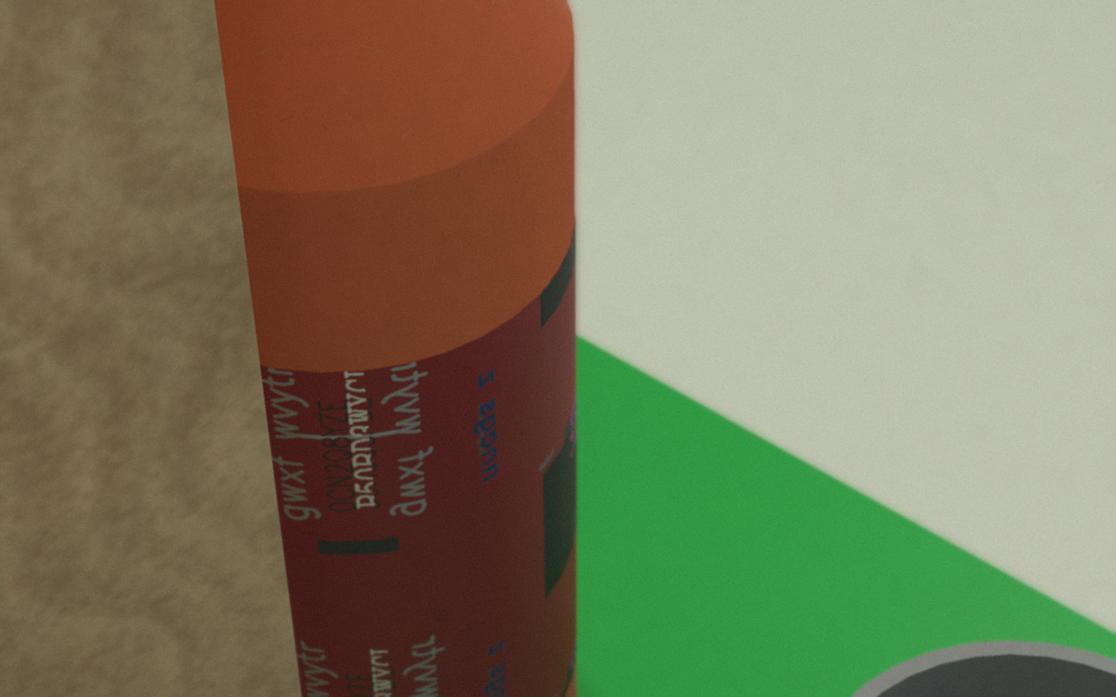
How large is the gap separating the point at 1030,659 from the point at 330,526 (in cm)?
11.8

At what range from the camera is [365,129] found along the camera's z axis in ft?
1.120

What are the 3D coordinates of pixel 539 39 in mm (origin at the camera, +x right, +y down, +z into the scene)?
(-3, -46, 357)

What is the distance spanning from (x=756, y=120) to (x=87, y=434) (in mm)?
1629

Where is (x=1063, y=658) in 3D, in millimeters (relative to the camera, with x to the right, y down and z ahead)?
(84, 51, 398)

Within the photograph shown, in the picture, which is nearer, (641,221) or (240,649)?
(240,649)

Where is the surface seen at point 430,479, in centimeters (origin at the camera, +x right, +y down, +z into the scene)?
(-2.1, 2.1, 38.8)

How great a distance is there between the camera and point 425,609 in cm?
40.9

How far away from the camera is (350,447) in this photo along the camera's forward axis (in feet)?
1.245

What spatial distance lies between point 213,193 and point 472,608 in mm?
151

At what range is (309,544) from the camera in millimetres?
395

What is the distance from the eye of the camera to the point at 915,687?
15.66 inches

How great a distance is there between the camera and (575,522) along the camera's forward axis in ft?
1.447

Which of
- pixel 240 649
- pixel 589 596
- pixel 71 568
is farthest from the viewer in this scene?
pixel 589 596

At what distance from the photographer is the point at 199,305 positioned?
28.9 cm

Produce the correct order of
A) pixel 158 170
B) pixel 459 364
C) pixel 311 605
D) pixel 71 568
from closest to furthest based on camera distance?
pixel 158 170, pixel 71 568, pixel 459 364, pixel 311 605

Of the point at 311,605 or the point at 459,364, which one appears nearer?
the point at 459,364

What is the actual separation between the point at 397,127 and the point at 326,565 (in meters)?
0.089

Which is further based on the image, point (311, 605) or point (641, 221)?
point (641, 221)

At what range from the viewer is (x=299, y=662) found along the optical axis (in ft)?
1.370

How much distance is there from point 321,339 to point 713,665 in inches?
7.22

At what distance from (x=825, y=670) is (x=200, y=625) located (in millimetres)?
222

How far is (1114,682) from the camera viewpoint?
396 millimetres
